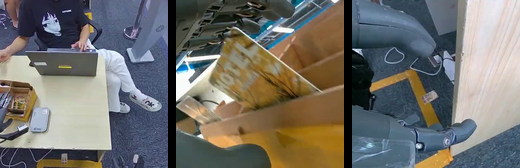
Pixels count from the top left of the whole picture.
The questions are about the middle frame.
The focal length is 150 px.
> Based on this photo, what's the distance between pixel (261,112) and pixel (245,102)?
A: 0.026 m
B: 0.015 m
B
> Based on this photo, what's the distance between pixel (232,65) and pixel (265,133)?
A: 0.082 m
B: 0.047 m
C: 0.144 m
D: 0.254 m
B
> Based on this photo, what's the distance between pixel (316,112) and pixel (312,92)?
0.010 m
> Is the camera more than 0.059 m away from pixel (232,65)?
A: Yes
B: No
A
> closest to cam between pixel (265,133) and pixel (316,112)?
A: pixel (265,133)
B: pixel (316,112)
B
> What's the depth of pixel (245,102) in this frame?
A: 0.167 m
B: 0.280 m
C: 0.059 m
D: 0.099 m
D
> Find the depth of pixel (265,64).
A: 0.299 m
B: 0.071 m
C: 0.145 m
B
